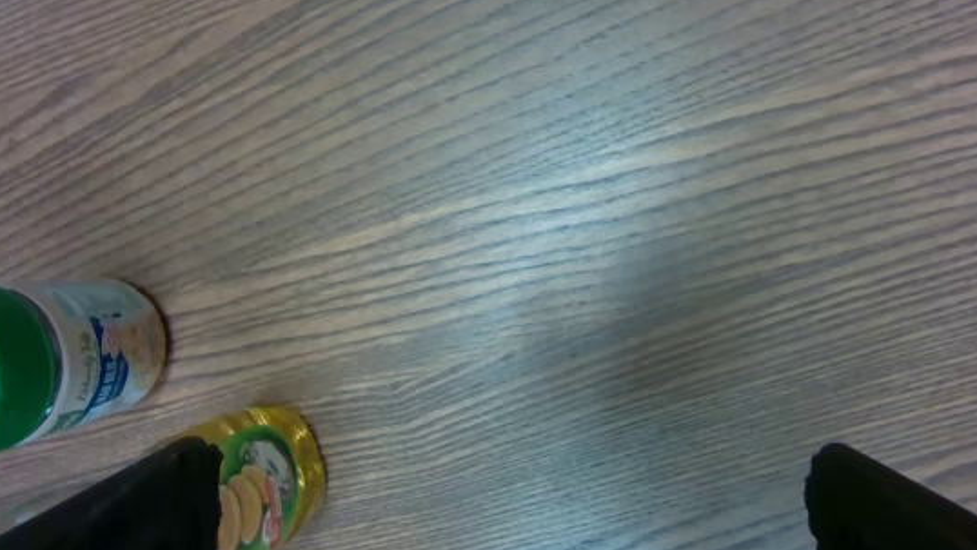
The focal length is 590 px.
Relative to the jaws, the side-to-side position of the bottle at [57, 342] is 18.5 centimeters to the left.
The z-distance from the camera to the bottle at [57, 342] is 22.9 centimeters.
